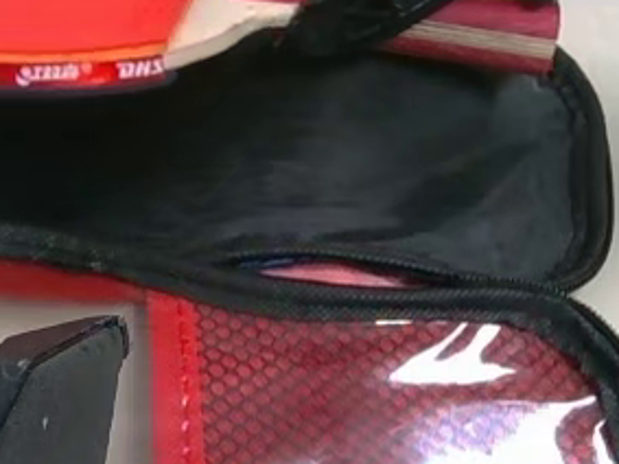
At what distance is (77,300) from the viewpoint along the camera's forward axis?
216 millimetres

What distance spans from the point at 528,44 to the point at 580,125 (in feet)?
0.102

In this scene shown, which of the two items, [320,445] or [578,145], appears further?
[578,145]

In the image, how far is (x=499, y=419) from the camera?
202mm

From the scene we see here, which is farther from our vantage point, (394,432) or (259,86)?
(259,86)

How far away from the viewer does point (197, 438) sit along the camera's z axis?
183 millimetres

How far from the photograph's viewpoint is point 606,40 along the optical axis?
31.9 cm

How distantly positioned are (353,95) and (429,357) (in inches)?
3.94

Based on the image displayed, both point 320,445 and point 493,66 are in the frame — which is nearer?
point 320,445

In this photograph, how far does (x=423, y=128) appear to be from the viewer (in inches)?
10.60

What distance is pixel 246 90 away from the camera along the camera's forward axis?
273 millimetres

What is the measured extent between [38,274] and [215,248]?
4.8cm

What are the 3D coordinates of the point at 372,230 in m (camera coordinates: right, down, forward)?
(0.018, 0.000, 0.243)

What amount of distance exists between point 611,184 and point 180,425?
0.491ft

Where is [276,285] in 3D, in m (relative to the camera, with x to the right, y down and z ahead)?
(-0.008, 0.013, 0.212)

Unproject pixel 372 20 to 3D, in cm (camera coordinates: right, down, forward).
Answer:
(1.9, -6.2, 25.9)

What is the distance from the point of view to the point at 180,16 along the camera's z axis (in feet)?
0.812

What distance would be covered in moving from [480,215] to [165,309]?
96 mm

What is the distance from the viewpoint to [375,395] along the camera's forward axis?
20.1 centimetres

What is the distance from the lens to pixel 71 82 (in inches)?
8.70

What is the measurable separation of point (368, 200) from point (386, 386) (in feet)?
0.213
